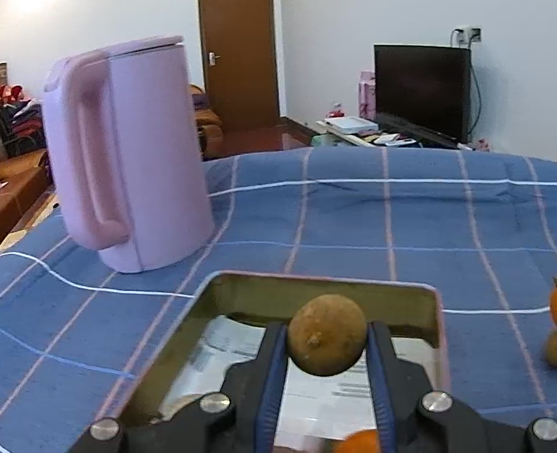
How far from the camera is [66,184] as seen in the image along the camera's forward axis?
0.246 metres

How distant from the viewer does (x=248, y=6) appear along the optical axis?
372.4 centimetres

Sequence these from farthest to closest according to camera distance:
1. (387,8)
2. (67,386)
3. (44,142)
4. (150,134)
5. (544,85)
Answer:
(44,142)
(387,8)
(544,85)
(150,134)
(67,386)

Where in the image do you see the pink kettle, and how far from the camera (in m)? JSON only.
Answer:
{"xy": [127, 157], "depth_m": 0.298}

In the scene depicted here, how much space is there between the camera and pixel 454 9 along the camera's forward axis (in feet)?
4.701

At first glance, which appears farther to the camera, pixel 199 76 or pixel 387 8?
pixel 199 76

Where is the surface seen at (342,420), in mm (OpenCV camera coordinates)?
(33, 107, 180)

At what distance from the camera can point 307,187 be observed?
1.327ft

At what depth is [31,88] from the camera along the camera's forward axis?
3269 mm

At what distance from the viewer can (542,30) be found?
0.999 metres

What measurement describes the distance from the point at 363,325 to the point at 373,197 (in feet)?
0.937

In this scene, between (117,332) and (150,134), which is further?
(150,134)

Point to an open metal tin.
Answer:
(433, 310)

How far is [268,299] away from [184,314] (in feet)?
0.205

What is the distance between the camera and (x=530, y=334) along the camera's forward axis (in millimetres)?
208

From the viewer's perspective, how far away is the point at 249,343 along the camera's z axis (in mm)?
243

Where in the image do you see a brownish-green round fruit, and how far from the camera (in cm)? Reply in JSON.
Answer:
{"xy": [328, 335], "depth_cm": 10.6}

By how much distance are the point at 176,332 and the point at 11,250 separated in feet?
0.969

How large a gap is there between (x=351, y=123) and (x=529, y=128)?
1.122 meters

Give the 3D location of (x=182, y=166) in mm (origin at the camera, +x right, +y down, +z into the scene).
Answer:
(-92, -57, 342)
